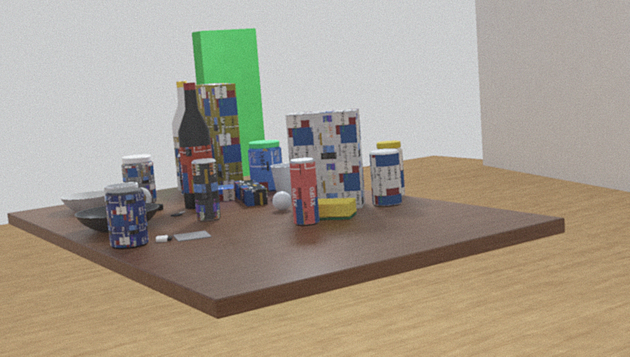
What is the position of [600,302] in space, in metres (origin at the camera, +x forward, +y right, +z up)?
(3.345, 1.094, -0.474)

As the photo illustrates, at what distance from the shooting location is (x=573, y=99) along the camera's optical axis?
20.069ft

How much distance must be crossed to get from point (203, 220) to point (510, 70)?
5.338m

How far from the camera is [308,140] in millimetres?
1935

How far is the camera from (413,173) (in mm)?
7244

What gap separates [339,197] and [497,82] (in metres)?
5.382

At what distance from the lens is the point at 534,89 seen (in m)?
6.566

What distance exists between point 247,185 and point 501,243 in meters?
0.770

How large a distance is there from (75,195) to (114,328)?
1.366m

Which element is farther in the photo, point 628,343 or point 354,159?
point 628,343

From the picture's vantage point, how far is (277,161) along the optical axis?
2280mm

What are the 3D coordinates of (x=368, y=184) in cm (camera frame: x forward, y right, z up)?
(681.3, 41.4, -4.9)

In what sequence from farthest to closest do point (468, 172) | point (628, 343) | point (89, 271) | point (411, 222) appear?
point (468, 172), point (89, 271), point (628, 343), point (411, 222)

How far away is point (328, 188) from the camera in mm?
1942

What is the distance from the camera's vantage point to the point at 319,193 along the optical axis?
1948 mm

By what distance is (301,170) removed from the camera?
5.767 ft

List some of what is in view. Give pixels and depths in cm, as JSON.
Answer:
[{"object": "tile", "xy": [192, 236], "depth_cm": 175.1}, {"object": "sponge", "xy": [336, 208], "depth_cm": 181.4}]

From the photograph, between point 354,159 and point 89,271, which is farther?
point 89,271
